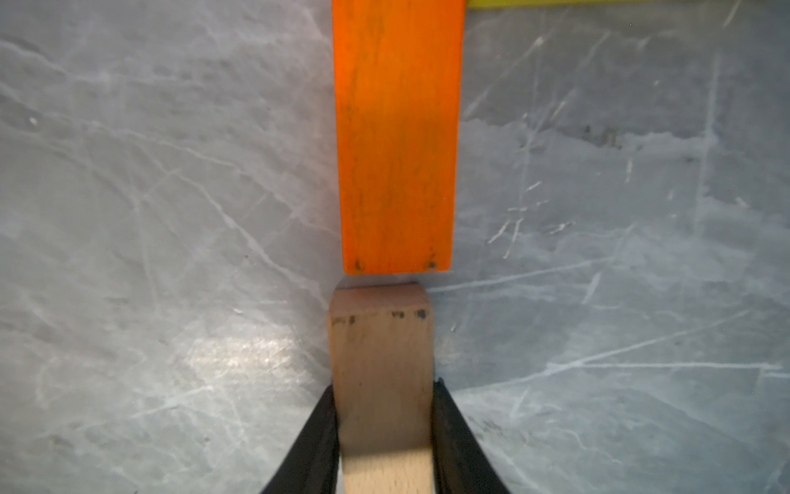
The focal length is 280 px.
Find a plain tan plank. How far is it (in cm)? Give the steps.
Location: (379, 320)
Edge pixels: (333, 390), (432, 388)
Apparent size = √((432 - 333)² + (390 - 388)²) = 99 px
True size ≈ 2.8 cm
Depth = focal length · true size / apparent size = 280 · 2.8 / 99 = 7.9 cm
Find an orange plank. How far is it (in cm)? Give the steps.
Location: (399, 40)
Edge pixels: (337, 136), (456, 136)
Apparent size = 456 - 337 = 119 px
True size ≈ 2.8 cm
Depth = focal length · true size / apparent size = 280 · 2.8 / 119 = 6.6 cm
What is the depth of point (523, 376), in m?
0.103
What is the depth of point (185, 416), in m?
0.096
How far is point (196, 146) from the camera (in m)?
0.076
